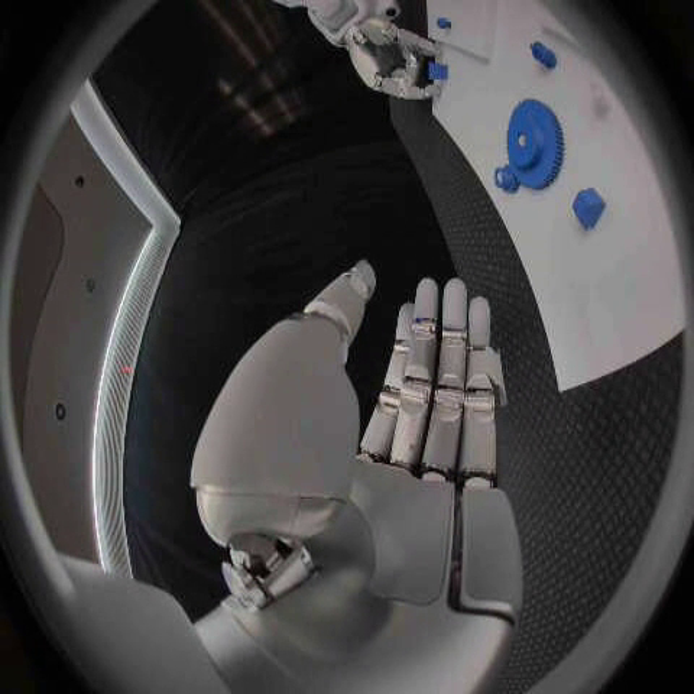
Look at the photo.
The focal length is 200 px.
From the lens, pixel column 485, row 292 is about 22.5 centimetres away.
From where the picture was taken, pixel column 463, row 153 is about 20.0 centimetres away.
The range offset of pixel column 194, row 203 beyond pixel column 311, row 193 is 29.5 centimetres.
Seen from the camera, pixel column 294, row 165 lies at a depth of 126.4 centimetres.
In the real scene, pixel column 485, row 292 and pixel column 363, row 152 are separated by 139.1 centimetres, point to point.
